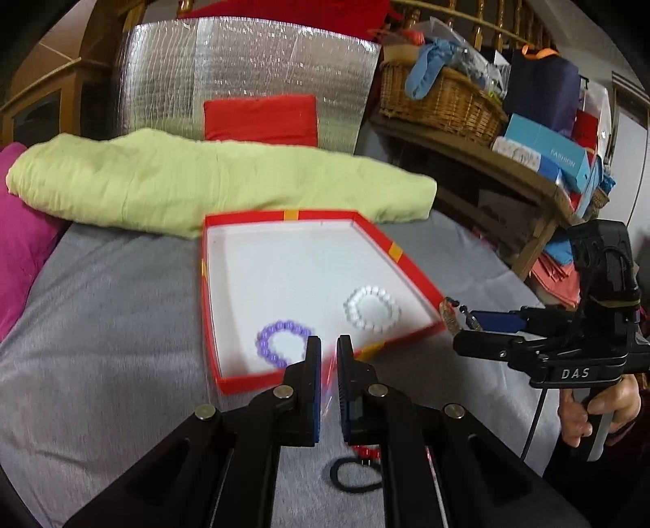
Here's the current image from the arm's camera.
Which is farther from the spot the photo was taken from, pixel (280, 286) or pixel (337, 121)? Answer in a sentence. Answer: Pixel (337, 121) is further away.
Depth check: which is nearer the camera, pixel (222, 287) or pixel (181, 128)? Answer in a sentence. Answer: That would be pixel (222, 287).
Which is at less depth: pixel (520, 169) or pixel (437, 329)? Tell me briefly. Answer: Pixel (437, 329), I think.
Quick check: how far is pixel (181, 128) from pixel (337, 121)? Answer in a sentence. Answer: The distance is about 60.0 centimeters.
